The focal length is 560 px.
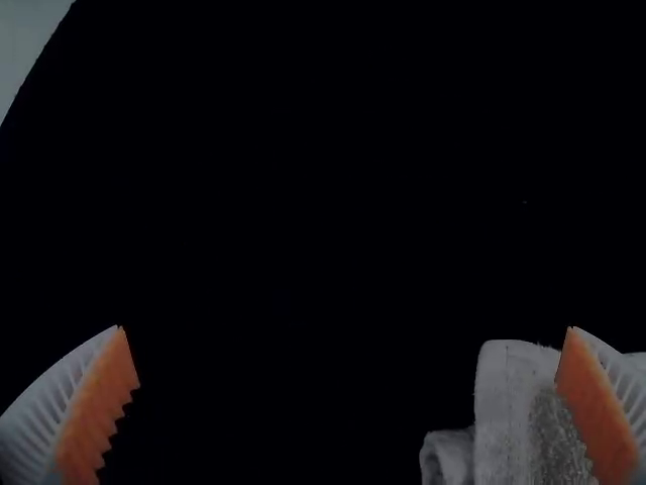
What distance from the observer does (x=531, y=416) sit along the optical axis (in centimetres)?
17.4

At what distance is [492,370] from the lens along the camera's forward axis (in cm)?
18.8

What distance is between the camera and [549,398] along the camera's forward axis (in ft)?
0.582

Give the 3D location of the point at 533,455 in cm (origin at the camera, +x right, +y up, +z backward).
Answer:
(6.1, -6.8, -16.7)

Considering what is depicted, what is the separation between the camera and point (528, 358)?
0.189m

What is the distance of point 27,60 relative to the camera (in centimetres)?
35.7

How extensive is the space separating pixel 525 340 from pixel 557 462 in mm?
64

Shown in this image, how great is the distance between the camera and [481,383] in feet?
0.610

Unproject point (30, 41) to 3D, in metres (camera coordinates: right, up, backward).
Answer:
(-0.284, 0.186, -0.375)

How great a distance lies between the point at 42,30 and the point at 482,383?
450mm

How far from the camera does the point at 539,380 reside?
182 mm

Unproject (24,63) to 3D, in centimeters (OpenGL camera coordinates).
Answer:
(-27.2, 15.7, -35.6)

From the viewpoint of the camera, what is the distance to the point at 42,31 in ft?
1.252

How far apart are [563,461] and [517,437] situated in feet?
0.066

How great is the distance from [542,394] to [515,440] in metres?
0.019

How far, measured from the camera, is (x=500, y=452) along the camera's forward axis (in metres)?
0.169
